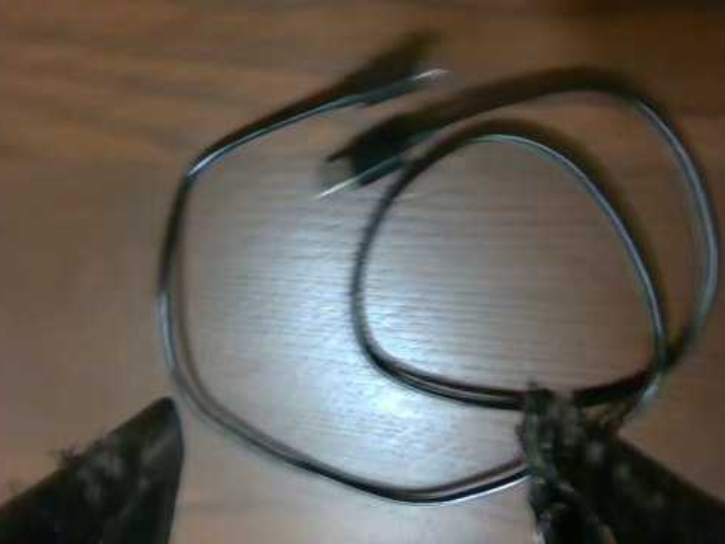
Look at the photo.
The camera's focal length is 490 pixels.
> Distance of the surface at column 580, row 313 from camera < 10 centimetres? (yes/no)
No
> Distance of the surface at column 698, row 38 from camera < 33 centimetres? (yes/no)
Yes
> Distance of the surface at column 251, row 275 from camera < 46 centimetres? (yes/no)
Yes
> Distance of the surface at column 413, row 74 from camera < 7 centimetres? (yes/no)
No
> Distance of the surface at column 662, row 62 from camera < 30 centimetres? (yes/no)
Yes
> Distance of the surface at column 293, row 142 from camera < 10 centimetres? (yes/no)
No
